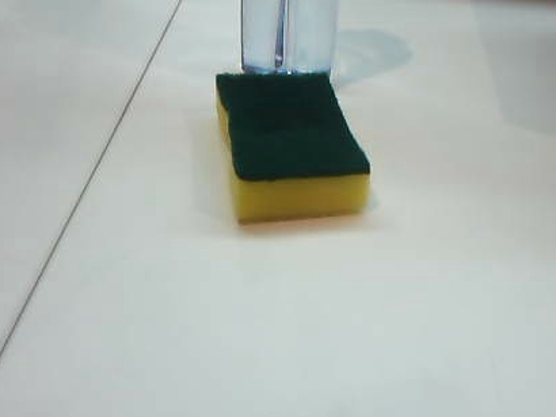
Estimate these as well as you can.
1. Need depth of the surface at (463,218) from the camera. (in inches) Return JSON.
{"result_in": 12.9}
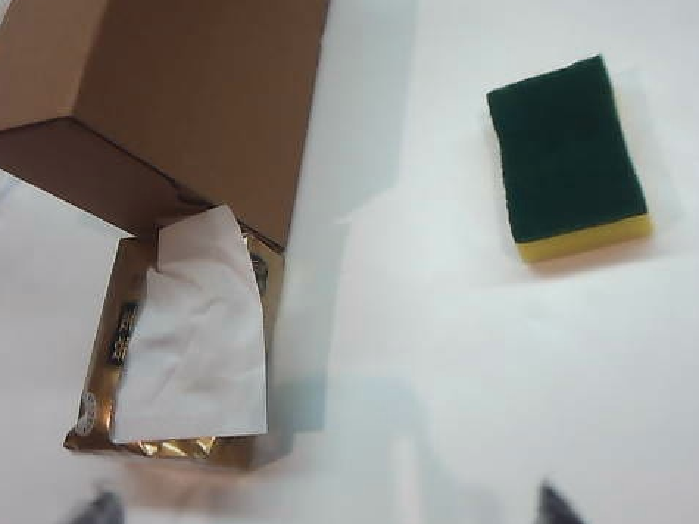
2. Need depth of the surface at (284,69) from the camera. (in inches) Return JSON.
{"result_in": 18.4}
